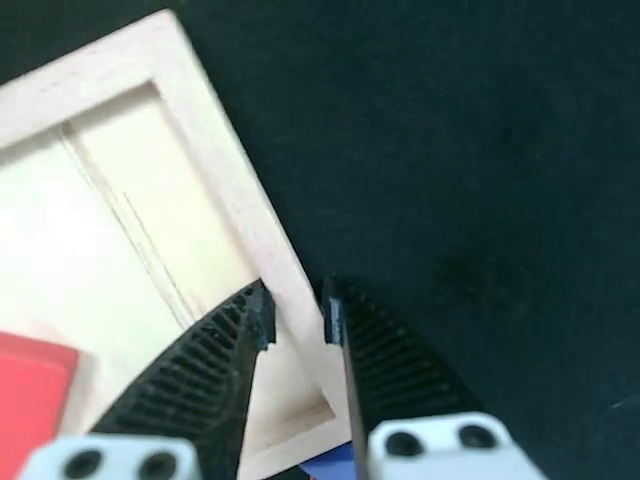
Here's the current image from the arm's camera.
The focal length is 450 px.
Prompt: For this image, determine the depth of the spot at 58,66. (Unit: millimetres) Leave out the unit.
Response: 99

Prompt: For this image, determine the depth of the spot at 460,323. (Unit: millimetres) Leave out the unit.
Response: 138

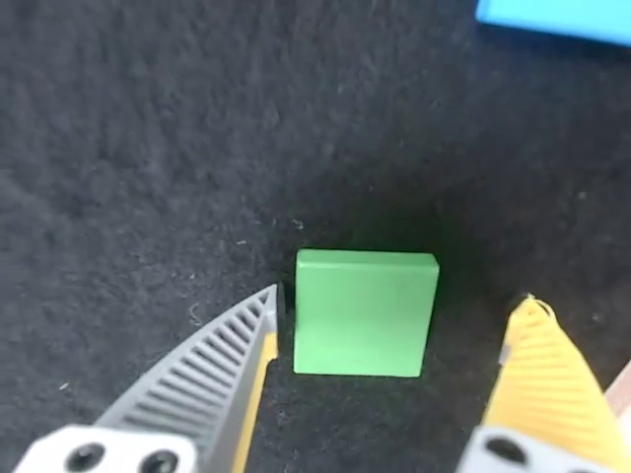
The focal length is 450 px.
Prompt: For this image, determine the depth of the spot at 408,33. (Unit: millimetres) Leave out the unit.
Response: 93

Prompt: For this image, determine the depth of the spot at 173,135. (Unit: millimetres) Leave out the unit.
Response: 103

